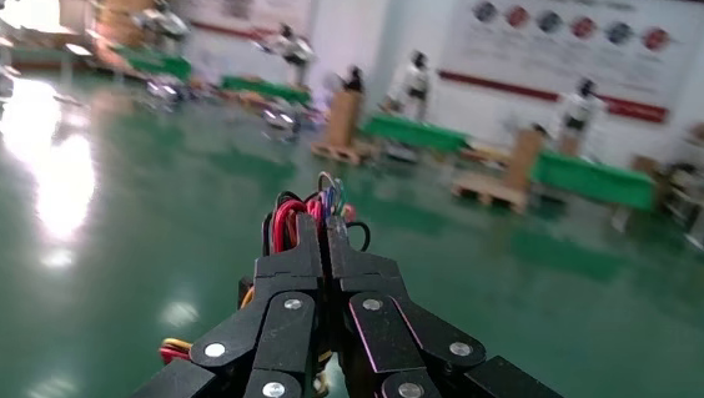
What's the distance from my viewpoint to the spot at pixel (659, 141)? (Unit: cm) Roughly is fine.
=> 776 centimetres from the camera.
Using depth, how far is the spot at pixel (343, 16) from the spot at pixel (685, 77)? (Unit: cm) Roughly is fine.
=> I'd say 504 centimetres.
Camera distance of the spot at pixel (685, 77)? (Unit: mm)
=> Approximately 7627 millimetres.
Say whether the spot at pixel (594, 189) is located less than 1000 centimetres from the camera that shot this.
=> yes
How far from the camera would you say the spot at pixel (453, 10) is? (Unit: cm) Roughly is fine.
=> 880 centimetres from the camera.
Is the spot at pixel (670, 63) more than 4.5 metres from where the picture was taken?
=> yes
